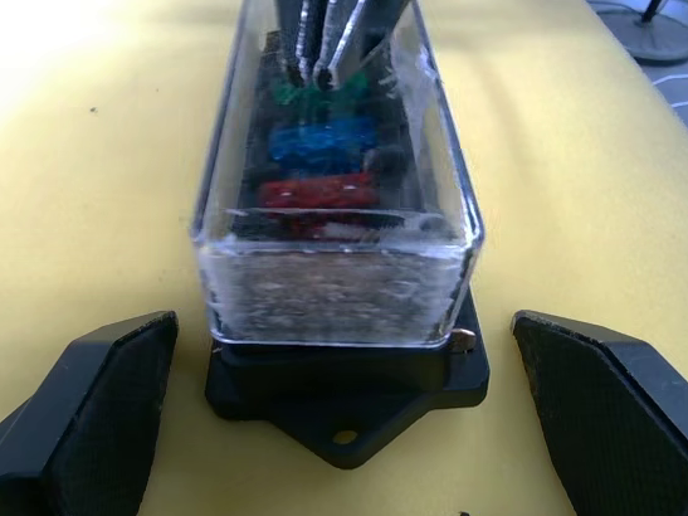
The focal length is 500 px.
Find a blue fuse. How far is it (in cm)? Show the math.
Position in the image: (331, 147)
Edge pixels: (270, 154), (376, 142)
Apparent size = √((376 − 270)² + (154 − 142)²) = 107 px
Actual size ≈ 2.0 cm
Depth = focal length × actual size / apparent size = 500 × 2.0 / 107 = 9.3 cm
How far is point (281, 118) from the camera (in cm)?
9.6
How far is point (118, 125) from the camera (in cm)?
15.1
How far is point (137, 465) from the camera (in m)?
0.080
